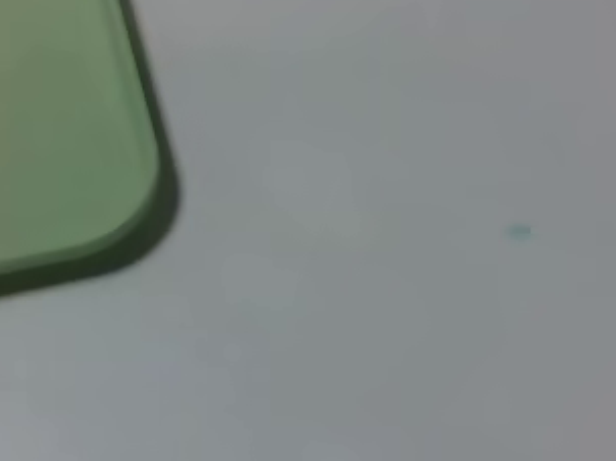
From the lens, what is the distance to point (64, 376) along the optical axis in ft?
1.23

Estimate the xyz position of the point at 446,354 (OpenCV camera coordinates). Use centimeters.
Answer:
(4.3, 3.9, 38.5)

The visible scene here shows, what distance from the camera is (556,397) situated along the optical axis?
0.38m

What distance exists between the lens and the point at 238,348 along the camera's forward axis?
38.2cm

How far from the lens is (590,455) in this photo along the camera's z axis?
370 millimetres

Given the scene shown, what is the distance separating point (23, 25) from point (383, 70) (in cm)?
12.8

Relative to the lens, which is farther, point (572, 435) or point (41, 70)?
point (41, 70)

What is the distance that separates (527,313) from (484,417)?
0.129ft

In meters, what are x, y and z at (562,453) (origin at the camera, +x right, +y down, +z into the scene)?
(0.075, 0.066, 0.370)

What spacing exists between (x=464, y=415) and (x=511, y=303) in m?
0.04

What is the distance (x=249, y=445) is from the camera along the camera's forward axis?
36.5cm

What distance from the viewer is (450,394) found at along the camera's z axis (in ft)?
1.24

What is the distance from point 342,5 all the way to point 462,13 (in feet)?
0.14

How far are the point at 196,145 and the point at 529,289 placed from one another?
121mm

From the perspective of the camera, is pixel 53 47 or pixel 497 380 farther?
pixel 53 47

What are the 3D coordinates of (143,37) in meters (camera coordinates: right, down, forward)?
(-0.059, -0.069, 0.444)

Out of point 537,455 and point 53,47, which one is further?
point 53,47

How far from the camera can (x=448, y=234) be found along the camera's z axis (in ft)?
1.34

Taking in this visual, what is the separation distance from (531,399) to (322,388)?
0.06m

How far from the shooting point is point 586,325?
39.3cm

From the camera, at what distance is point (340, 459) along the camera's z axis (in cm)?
36.5
